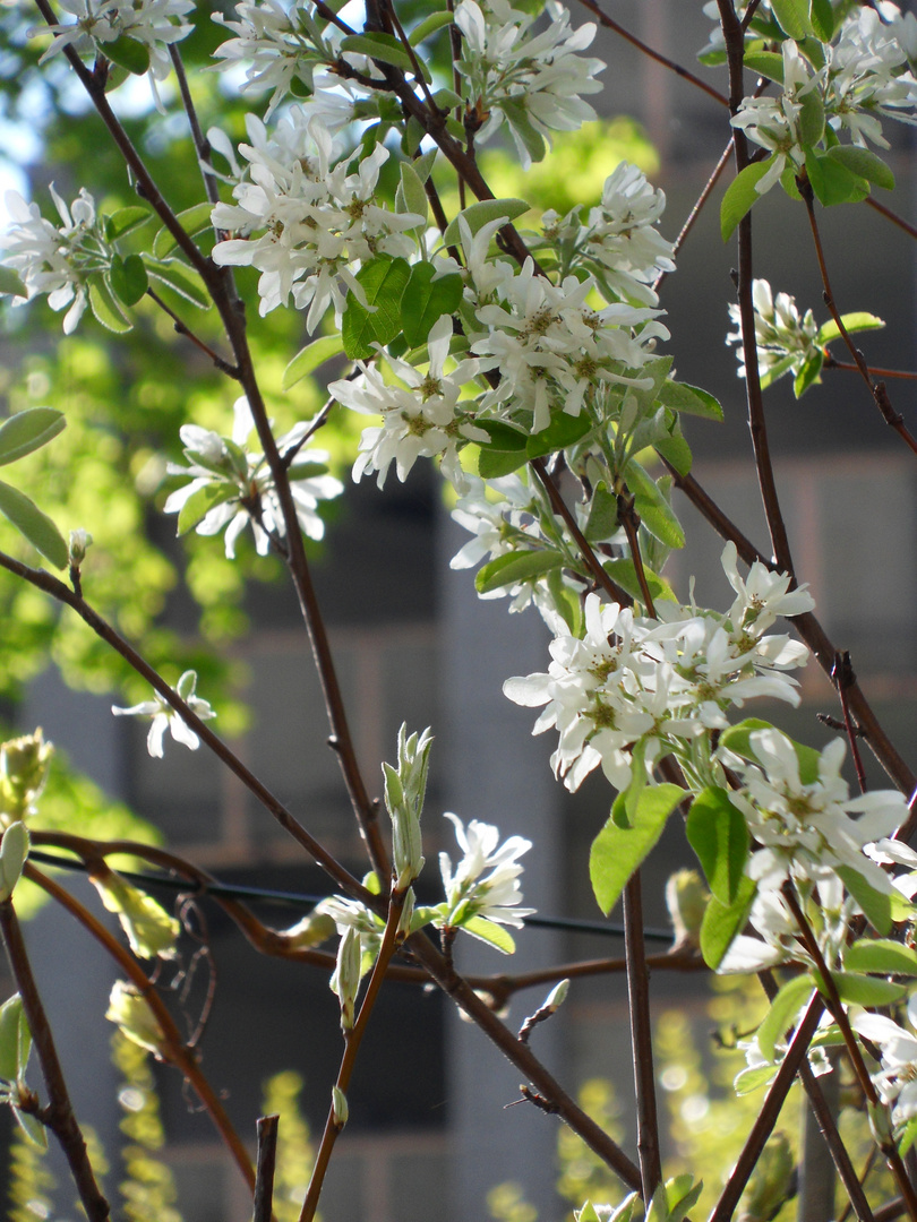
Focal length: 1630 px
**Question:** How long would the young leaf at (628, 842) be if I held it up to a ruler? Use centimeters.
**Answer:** 4.2 centimeters

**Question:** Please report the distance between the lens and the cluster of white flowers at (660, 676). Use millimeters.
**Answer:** 491 millimeters

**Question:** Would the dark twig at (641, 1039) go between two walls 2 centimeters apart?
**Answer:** yes

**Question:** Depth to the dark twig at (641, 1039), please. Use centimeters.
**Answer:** 59.2 centimeters

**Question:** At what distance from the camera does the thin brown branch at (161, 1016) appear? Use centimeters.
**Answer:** 71.6 centimeters

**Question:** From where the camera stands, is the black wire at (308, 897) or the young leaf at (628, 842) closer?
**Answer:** the young leaf

